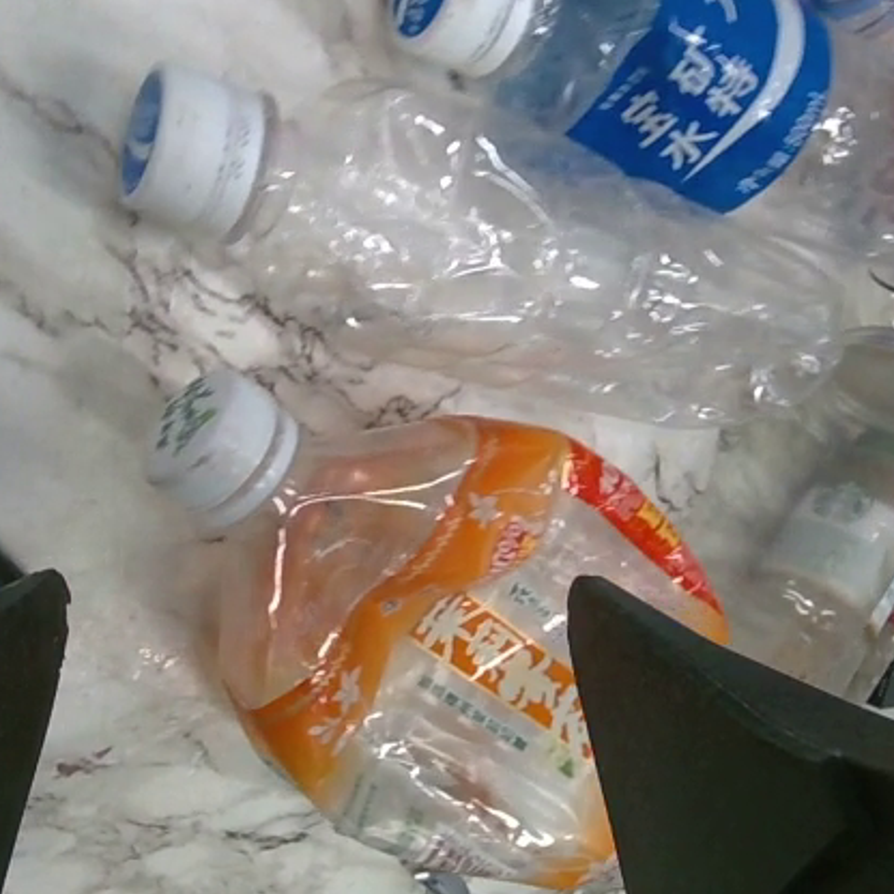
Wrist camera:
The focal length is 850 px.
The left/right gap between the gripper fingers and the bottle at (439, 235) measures 1.0 inches right.
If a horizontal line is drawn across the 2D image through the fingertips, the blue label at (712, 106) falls above it.
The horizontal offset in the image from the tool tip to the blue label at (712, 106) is 3.8 inches right.
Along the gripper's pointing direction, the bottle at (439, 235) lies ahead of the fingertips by 3.2 inches.
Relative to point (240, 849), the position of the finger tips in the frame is higher.
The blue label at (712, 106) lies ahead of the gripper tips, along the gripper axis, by 5.0 inches.
